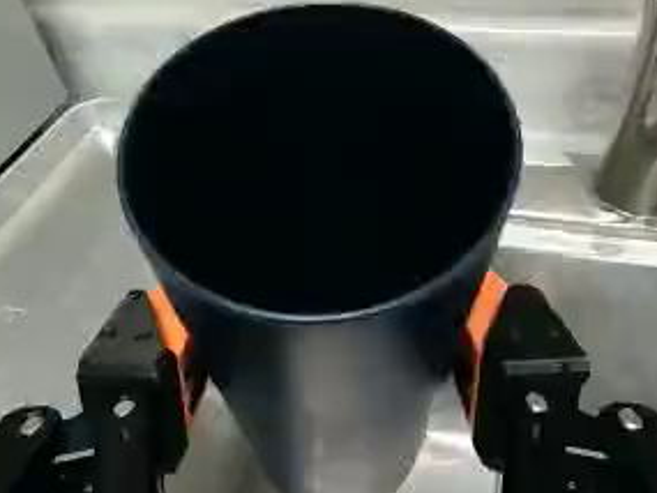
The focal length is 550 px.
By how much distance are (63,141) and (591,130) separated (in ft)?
1.480

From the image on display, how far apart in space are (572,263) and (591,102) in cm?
13.7

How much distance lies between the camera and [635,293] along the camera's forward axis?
0.379m

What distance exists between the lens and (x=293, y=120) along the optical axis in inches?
6.09

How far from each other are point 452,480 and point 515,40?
35.8 centimetres

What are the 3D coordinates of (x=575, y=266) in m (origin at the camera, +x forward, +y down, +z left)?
(0.376, 0.012, -0.164)

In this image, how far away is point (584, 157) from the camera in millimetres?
418

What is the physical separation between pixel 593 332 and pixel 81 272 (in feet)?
1.208

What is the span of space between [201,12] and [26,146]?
191mm

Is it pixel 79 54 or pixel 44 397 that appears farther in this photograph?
pixel 79 54

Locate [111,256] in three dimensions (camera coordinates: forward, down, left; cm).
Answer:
(40.5, 0.6, 15.7)

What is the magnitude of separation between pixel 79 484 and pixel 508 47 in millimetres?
396

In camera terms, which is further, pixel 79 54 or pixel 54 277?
pixel 79 54

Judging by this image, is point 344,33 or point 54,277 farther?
point 54,277

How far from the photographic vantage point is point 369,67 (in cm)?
14.1

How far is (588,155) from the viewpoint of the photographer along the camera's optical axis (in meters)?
0.422

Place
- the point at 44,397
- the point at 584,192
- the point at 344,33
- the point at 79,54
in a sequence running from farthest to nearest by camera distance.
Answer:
the point at 79,54, the point at 584,192, the point at 44,397, the point at 344,33

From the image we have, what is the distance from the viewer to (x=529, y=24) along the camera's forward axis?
39.8cm

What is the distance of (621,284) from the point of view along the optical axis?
1.236 feet

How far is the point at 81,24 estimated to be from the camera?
0.483m

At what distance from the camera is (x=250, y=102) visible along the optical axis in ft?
0.476

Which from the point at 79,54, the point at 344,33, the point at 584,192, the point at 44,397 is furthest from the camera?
the point at 79,54

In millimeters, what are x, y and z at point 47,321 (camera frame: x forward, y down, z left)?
(367, 47, 182)
